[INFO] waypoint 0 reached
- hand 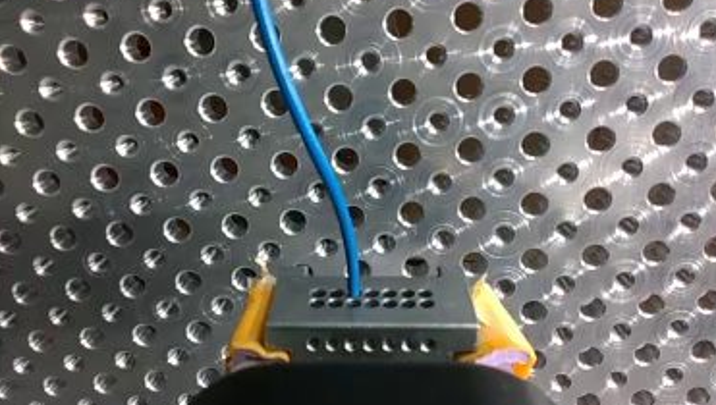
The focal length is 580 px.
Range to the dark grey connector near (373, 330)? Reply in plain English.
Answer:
Close to 11.8 centimeters.
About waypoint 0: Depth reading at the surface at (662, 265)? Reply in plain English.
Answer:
Looks like 19.6 centimeters.
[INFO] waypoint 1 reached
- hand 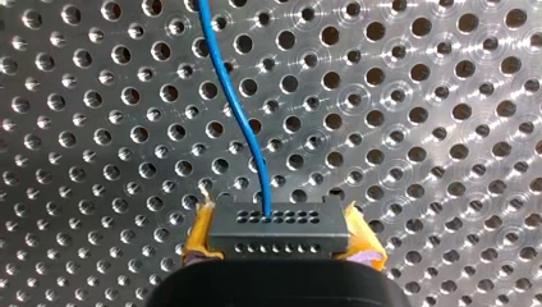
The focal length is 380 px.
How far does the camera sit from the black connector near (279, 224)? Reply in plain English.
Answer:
The black connector near (279, 224) sits about 12.3 centimeters away.
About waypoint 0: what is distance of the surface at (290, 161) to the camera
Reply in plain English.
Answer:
19.5 centimeters.
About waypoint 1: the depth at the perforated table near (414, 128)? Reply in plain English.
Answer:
The camera is 18.9 centimeters from the perforated table near (414, 128).
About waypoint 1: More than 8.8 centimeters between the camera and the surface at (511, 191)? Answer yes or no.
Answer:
yes
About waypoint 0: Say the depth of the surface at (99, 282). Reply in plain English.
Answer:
I'd estimate 20.7 centimeters.
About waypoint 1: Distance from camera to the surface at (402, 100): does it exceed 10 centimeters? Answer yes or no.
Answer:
yes
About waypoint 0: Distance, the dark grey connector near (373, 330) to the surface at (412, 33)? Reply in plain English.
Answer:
Just about 9.6 centimeters.
